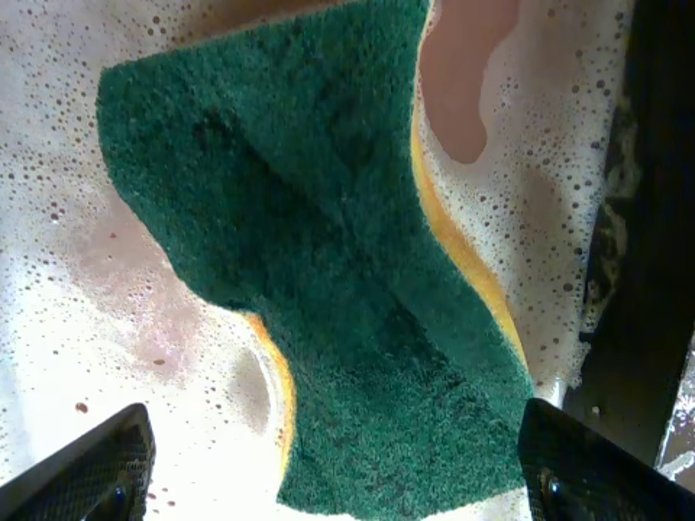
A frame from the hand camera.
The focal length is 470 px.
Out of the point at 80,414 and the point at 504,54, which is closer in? point at 504,54
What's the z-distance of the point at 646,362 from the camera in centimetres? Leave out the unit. 10.3
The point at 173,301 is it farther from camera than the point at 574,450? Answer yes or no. Yes
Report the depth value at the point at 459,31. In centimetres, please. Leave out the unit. 10.4
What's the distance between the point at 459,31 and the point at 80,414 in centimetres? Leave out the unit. 14.4
